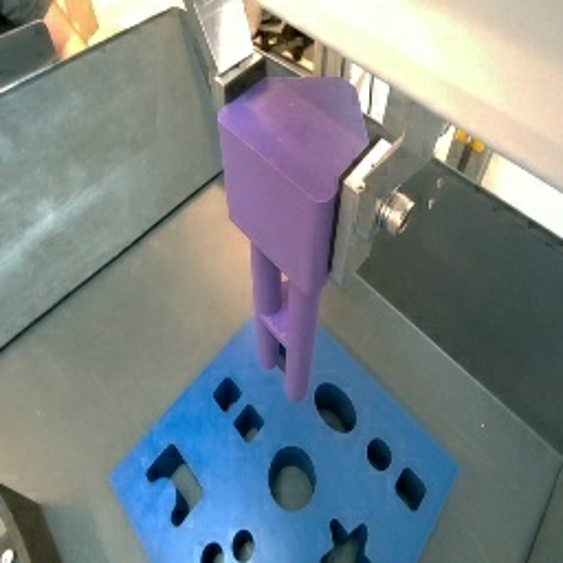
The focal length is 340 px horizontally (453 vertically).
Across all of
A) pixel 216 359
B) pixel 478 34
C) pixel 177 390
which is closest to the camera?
pixel 478 34

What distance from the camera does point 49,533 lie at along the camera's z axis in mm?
338

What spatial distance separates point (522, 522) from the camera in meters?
0.334

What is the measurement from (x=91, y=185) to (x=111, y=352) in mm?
189

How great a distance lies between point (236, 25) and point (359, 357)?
1.139 ft

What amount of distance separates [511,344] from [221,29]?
1.216 ft

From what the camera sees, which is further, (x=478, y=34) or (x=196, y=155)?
(x=196, y=155)

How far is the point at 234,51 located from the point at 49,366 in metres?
0.427

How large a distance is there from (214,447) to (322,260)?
0.812 feet

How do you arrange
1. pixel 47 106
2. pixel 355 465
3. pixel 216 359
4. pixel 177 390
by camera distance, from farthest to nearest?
1. pixel 47 106
2. pixel 177 390
3. pixel 216 359
4. pixel 355 465

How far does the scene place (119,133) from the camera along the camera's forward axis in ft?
1.670

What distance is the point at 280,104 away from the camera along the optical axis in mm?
130

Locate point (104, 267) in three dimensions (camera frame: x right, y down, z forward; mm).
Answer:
(-250, -15, 499)

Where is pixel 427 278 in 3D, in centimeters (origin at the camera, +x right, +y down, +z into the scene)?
(17.5, -0.3, 39.2)

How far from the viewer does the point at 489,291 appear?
346 millimetres

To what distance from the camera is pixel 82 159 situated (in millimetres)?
486

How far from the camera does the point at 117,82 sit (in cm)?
50.8

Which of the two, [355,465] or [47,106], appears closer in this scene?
[355,465]

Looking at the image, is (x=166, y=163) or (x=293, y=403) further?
(x=166, y=163)

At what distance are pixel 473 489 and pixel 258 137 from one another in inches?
14.48

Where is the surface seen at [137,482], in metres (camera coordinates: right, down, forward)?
(-0.126, 0.139, 0.313)

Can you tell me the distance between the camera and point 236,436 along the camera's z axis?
0.331 meters

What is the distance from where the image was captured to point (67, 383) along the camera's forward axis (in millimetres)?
415
